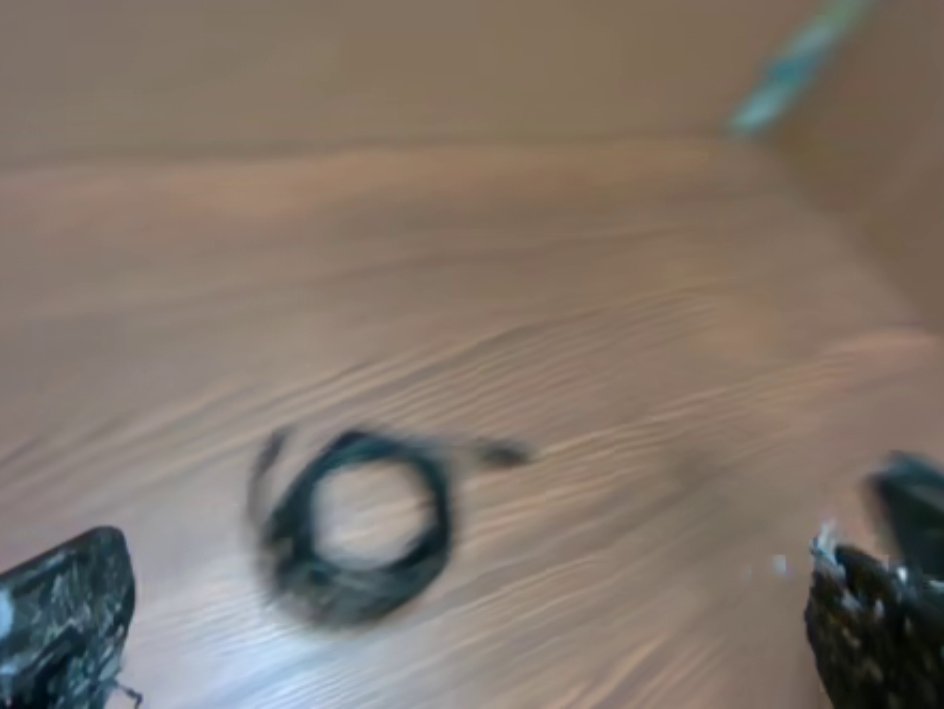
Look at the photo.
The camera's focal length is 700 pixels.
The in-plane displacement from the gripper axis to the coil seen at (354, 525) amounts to 8.7 centimeters left and 26.6 centimeters down.
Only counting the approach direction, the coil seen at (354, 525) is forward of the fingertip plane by 30.1 centimeters.
